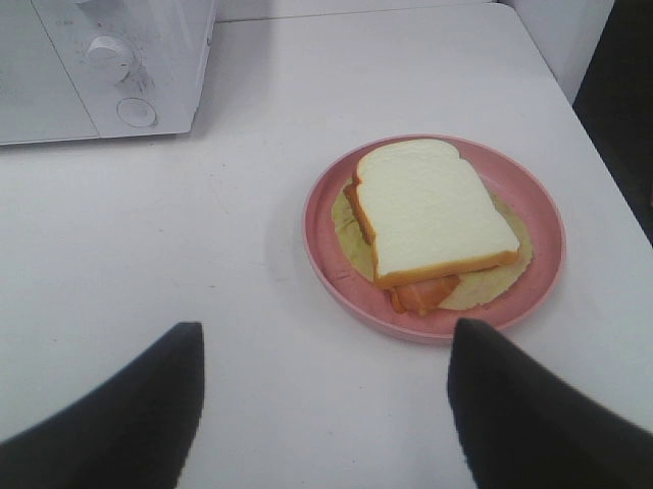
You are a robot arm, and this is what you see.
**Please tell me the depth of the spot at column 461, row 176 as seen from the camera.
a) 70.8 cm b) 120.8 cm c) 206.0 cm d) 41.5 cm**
d)

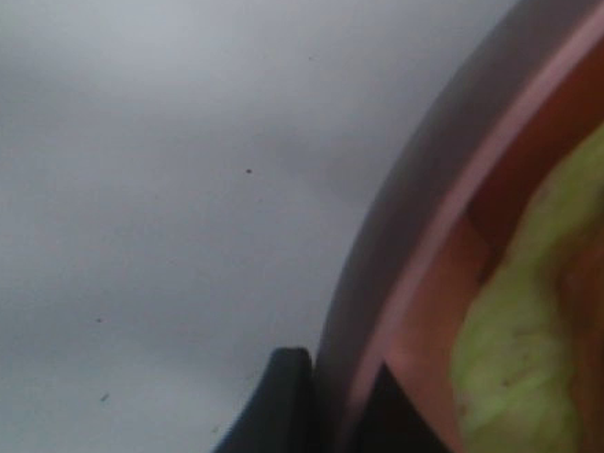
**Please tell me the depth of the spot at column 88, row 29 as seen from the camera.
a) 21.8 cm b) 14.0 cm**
a)

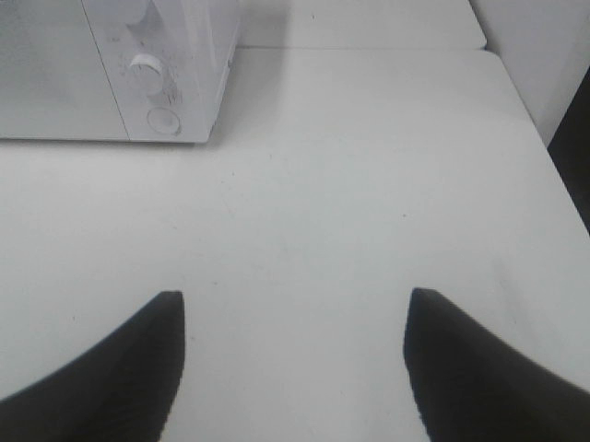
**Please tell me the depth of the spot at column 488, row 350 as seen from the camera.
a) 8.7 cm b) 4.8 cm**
a)

